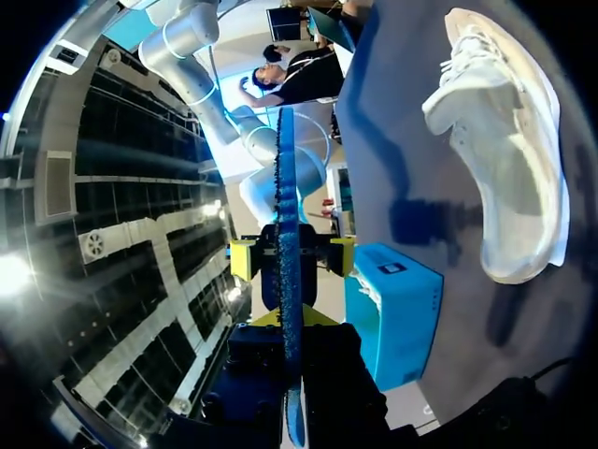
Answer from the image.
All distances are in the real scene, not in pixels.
The distance separating the spot at pixel (312, 171) and the spot at pixel (207, 236) is roughly 22.0 ft.
Looking through the camera, the spot at pixel (134, 199) is about 11.2 ft away.
The spot at pixel (207, 236) has a depth from the camera of 20.7 ft.
